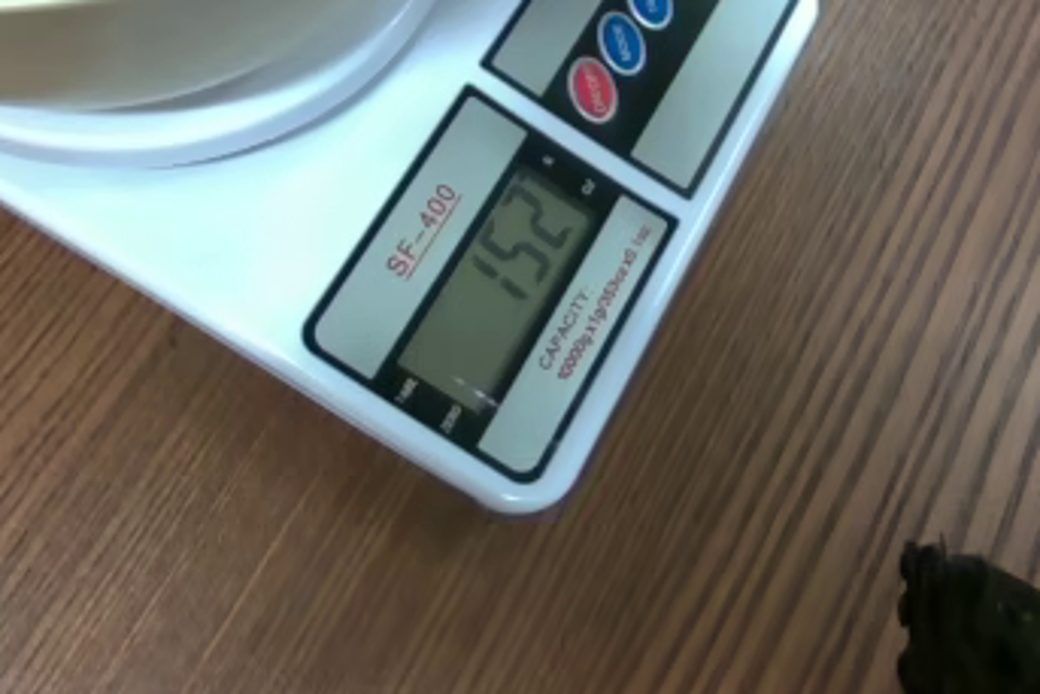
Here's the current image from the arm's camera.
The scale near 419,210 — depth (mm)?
Roughly 208 millimeters.
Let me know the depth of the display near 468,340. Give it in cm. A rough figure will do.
Roughly 20 centimeters.
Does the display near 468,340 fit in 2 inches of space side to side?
Yes.
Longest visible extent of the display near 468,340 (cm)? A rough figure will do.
Roughly 5 centimeters.
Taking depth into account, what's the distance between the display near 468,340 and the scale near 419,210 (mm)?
Roughly 29 millimeters.
